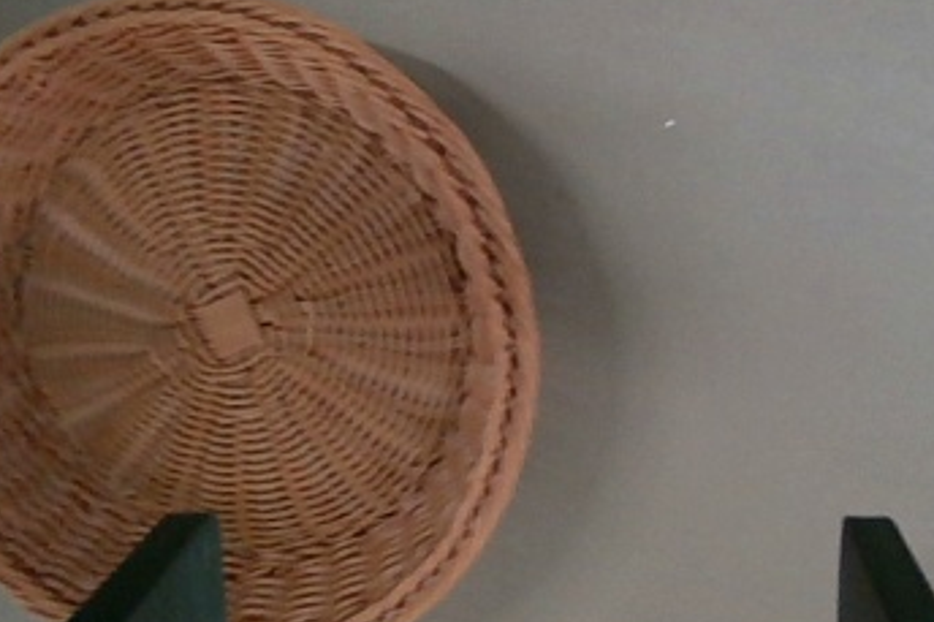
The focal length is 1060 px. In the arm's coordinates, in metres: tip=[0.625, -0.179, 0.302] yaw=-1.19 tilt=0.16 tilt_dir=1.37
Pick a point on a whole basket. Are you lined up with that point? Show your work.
Whole basket: pixel (207, 327)
Where the gripper would land: (677, 258)
Offset right in the picture ~ -0.211 m
Offset up in the picture ~ -0.031 m
Picture right, in the arm's axes = (cos(yaw), sin(yaw)) = (cos(-1.19), sin(-1.19)) = (0.372, -0.928)
Picture up, in the arm's axes = (-sin(yaw), cos(yaw)) = (0.928, 0.372)
Move = offset right * picture right + offset up * picture up = -0.211 * (0.372, -0.928) + (-0.031) * (0.928, 0.372) = (-0.107, 0.184) m
Target = tip + move = (0.625, -0.179) + (-0.107, 0.184) = (0.518, 0.005) m
Length of the move = sqrt((-0.107)**2 + 0.184**2) = 0.213 m
Lined up (within 0.02 m)? 0.213 >= 0.02, so no
